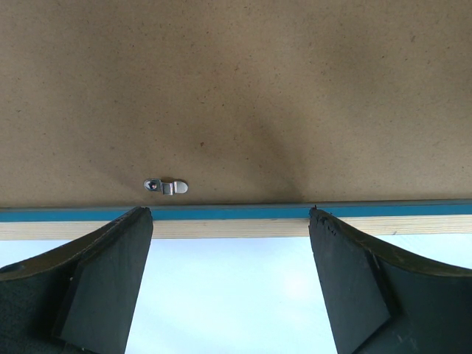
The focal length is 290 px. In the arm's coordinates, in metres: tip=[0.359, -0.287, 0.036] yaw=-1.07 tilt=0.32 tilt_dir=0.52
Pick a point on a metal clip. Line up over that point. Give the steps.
Metal clip: at (178, 187)
Going straight down, the gripper lands at: (230, 201)
Gap right in the image ≈ -0.028 m
Gap up in the image ≈ 0.010 m
Image right, in the arm's axes = (cos(yaw), sin(yaw)) = (cos(-1.07), sin(-1.07)) = (0.480, -0.877)
Image up, in the arm's axes = (-sin(yaw), cos(yaw)) = (0.877, 0.480)
Move = gap right * image right + gap up * image up = -0.028 * (0.480, -0.877) + 0.010 * (0.877, 0.480) = (-0.005, 0.029) m
Target = tip + move = (0.359, -0.287) + (-0.005, 0.029) = (0.354, -0.258) m
Length of the move = sqrt((-0.005)^2 + 0.029^2) = 0.029 m
Lined up already (within 0.02 m)? 0.029 >= 0.02, so no
